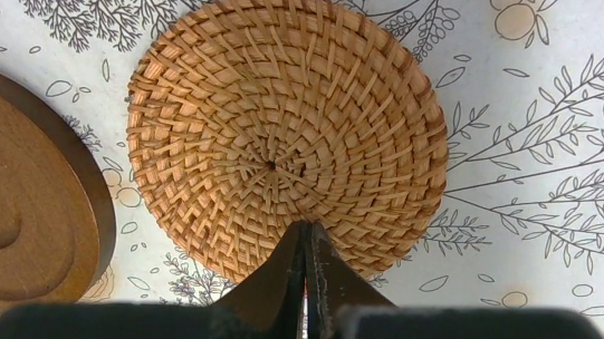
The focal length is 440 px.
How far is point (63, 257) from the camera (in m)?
0.171
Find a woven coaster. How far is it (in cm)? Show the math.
Location: (280, 109)
Endpoints: (129, 141), (446, 130)
Size in the image = sqrt((446 - 129)^2 + (141 - 130)^2) = 317 px
True size ≈ 10.4 cm
Depth = focal length * true size / size in the image = 440 * 10.4 / 317 = 14.4 cm
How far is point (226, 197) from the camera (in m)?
0.153
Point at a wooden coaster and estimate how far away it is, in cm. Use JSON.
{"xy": [30, 210], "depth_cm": 16.5}
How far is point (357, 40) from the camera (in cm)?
12.3
